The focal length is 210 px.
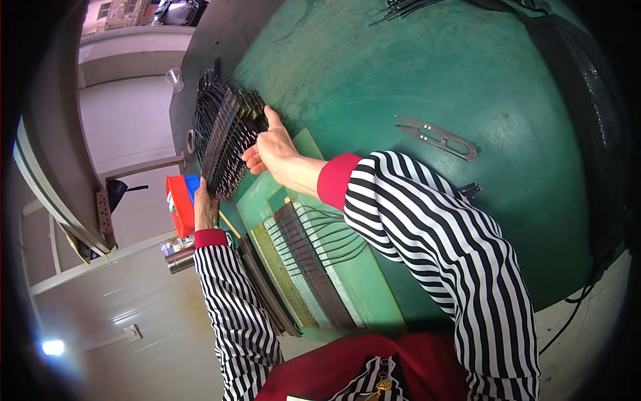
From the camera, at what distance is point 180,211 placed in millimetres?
521

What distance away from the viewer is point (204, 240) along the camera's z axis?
0.377 m

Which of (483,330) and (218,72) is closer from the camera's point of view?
(483,330)

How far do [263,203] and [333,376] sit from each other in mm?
339

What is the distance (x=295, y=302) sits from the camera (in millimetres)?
418

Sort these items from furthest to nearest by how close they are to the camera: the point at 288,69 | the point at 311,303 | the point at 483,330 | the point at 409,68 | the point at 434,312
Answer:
the point at 311,303 > the point at 288,69 > the point at 434,312 > the point at 409,68 > the point at 483,330

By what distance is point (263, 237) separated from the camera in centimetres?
43.0

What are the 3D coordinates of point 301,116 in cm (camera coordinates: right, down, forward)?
(-3.6, -13.4, 30.1)

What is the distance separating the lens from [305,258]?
1.196ft

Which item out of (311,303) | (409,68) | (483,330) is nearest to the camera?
(483,330)

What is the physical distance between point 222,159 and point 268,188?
123 millimetres

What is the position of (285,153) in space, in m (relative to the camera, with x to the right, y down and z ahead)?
(-0.049, -0.060, 0.250)

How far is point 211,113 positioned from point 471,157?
470 millimetres

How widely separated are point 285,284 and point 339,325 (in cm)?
14.9

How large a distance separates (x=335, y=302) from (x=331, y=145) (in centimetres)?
27.1

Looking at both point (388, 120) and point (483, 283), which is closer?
point (483, 283)

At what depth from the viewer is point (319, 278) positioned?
35.4cm

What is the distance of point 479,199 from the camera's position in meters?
0.176

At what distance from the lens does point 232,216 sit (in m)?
0.526

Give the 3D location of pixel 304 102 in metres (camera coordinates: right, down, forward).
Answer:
(-0.032, -0.156, 0.293)

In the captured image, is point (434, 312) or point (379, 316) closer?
point (434, 312)

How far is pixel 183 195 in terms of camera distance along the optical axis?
0.548m

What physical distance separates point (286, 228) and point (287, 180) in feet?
0.490
